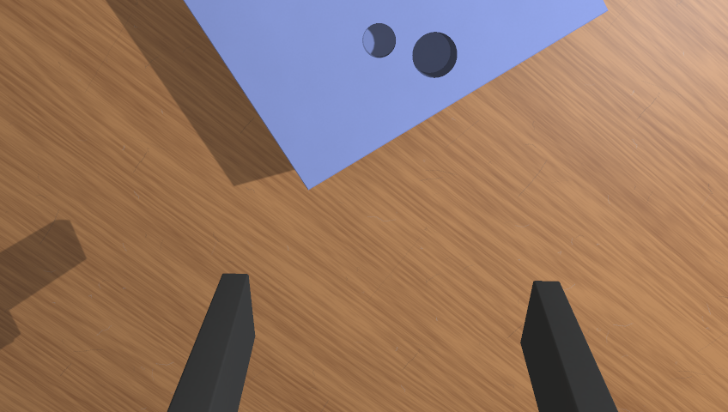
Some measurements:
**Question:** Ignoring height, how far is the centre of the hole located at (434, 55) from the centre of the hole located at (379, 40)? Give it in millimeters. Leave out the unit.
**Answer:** 28

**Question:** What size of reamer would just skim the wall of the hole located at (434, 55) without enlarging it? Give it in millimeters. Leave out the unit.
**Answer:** 22

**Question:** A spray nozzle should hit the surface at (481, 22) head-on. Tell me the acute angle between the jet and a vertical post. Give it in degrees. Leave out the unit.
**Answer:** 0

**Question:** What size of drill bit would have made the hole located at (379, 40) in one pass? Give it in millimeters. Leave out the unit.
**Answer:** 16

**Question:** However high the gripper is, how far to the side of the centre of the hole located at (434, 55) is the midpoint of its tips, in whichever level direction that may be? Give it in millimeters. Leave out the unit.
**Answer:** 55

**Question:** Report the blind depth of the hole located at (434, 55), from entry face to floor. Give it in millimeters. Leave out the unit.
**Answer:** 33

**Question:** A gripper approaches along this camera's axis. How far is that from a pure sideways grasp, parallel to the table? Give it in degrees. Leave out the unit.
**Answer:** 74

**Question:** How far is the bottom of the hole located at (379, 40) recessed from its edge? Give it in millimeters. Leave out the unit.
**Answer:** 14

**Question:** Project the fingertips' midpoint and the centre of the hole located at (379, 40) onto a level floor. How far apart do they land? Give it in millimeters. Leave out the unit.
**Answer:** 57

